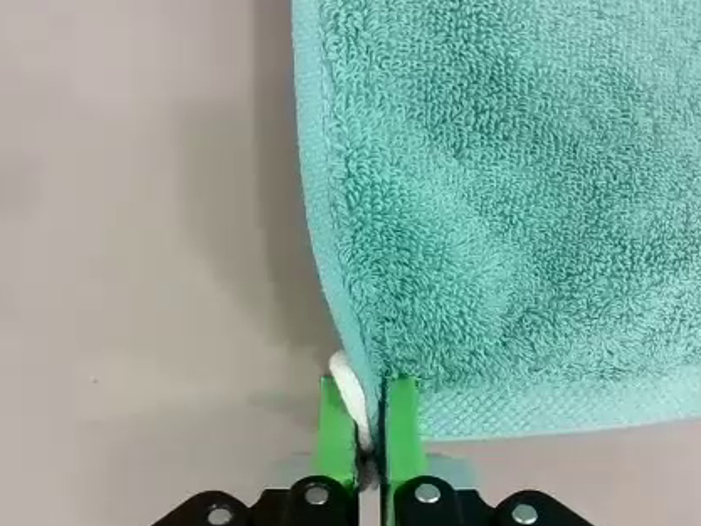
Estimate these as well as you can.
Prompt: closest to cam between the spot at pixel (216, 471) and the towel at (565, 138)?
Response: The towel at (565, 138)

Prompt: How far is the bench at (59, 189) from me, looking through this camera, in inches?
Response: Roughly 5.2 inches

Prompt: What's the depth of the spot at pixel (621, 224) in this frame, in inches?
Response: Roughly 5.5 inches

Prompt: Depth of the spot at pixel (478, 84) from the viewer, in inches?
Response: Roughly 4.9 inches

Prompt: Who is nearer to the camera, the spot at pixel (379, 163) or the spot at pixel (116, 383)?
Response: The spot at pixel (379, 163)

Prompt: distance from camera to the spot at pixel (130, 365), in inches?
Response: Roughly 5.9 inches

Prompt: Does the gap between the lens and the spot at pixel (15, 501) exceed 3.6 inches? Return a boolean.
Response: True

